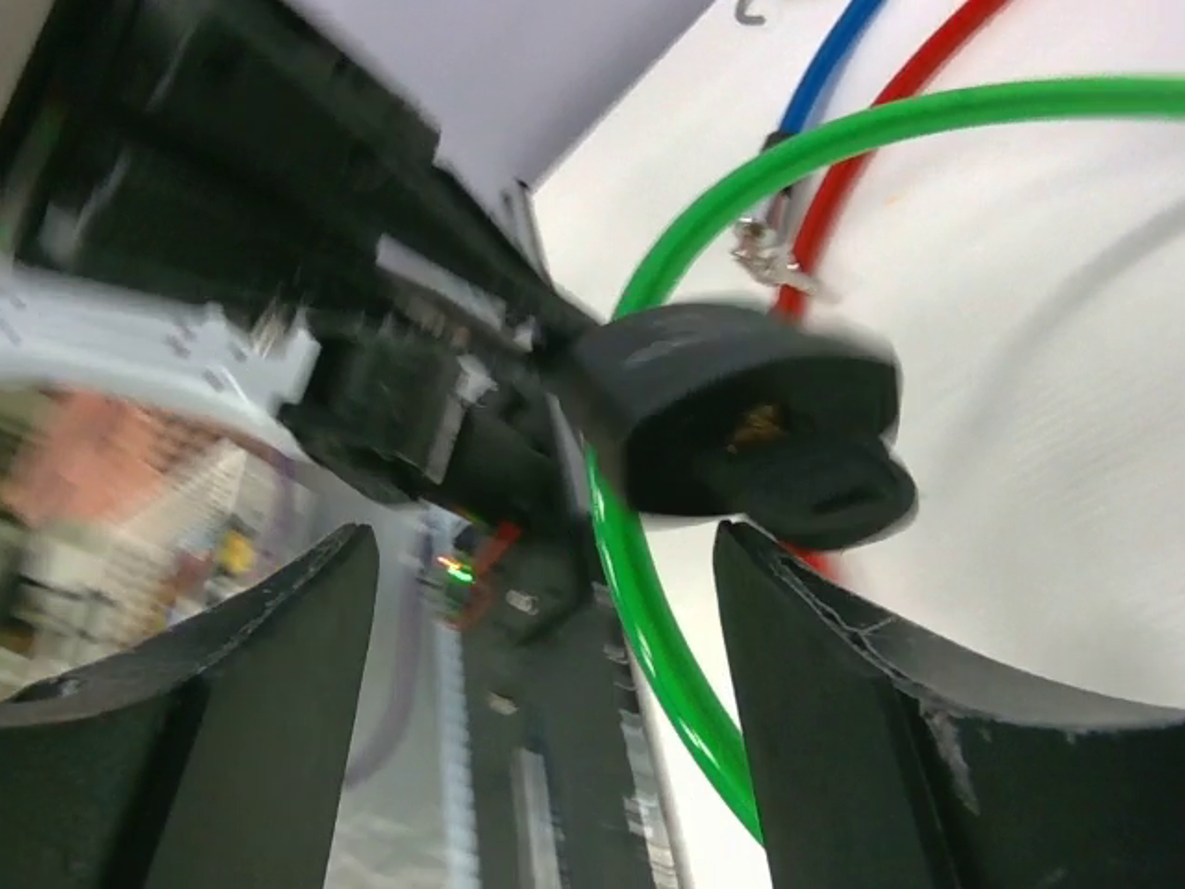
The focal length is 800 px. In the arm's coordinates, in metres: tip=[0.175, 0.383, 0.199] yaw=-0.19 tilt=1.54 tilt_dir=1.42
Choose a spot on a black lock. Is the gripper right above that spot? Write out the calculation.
Black lock: at (734, 408)
Going straight down, the gripper lands at: (952, 746)
Gap right in the picture ~ 0.033 m (as if seen from straight overhead; perspective puts the point's pixel left of the landing spot)
Gap up in the picture ~ 0.024 m
Picture right, in the arm's axes = (cos(yaw), sin(yaw)) = (cos(-0.19), sin(-0.19)) = (0.982, -0.189)
Picture up, in the arm's axes = (-sin(yaw), cos(yaw)) = (0.189, 0.982)
Move = gap right * picture right + gap up * picture up = 0.033 * (0.982, -0.189) + 0.024 * (0.189, 0.982) = (0.037, 0.017) m
Goal = tip + move = (0.175, 0.383) + (0.037, 0.017) = (0.212, 0.400) m
Distance to move = sqrt(0.037**2 + 0.017**2) = 0.041 m
Lined up (within 0.02 m)? 0.041 >= 0.02, so no
